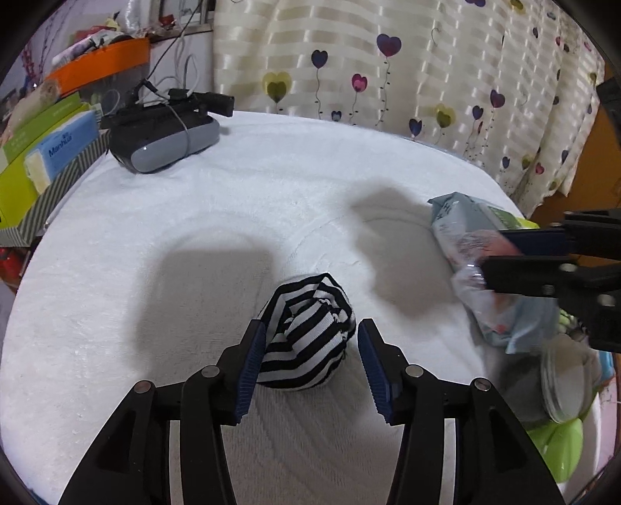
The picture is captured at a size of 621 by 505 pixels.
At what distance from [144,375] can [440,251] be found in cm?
25.8

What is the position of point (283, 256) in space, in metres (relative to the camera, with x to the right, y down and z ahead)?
(-0.019, -0.005, 0.173)

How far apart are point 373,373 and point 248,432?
7.2 centimetres

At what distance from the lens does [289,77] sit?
394 millimetres

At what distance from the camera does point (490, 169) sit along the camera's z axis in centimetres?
65.5

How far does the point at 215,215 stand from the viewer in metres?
0.187

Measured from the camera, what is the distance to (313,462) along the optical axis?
0.093m

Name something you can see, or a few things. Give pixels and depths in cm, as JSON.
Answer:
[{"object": "striped sock", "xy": [306, 329], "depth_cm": 11.3}, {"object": "white table", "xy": [194, 233], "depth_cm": 17.3}]

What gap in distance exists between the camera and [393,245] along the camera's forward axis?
0.659 ft

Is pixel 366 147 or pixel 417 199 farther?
pixel 366 147

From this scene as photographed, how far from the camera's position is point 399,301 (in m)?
0.166

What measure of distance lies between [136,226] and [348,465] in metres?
0.235

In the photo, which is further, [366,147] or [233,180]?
[366,147]

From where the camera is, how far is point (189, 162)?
23.3 cm

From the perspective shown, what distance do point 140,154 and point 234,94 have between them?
28.6cm

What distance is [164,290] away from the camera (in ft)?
0.457

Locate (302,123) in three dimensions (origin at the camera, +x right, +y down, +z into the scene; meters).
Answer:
(-0.012, -0.227, 0.341)

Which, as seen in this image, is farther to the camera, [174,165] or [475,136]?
[475,136]
